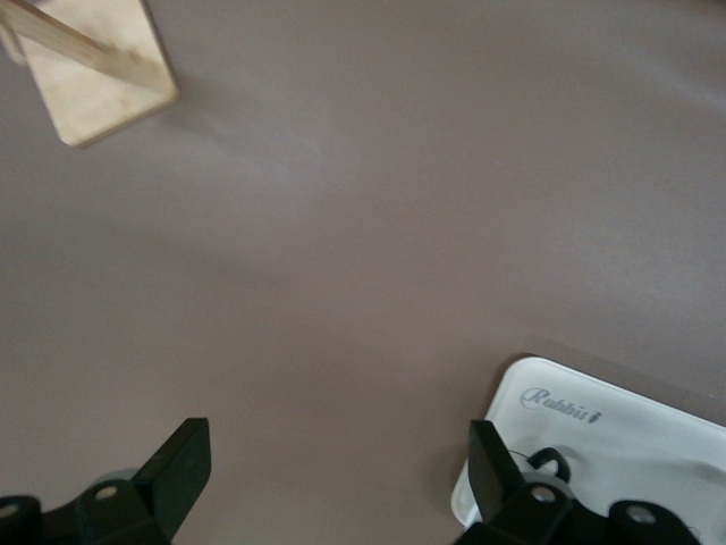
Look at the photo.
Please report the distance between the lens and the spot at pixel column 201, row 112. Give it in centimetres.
~51.6 centimeters.
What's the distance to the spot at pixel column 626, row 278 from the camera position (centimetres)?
~47.1 centimeters.
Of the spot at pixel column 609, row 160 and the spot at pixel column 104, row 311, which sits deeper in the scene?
The spot at pixel column 104, row 311.
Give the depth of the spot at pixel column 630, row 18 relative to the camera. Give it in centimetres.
~44.3 centimeters.
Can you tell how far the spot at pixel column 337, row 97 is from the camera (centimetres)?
~49.2 centimeters.
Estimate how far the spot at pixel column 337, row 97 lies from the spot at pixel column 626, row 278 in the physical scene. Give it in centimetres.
~37.4 centimeters.
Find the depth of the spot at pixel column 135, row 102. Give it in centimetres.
~51.5 centimeters.
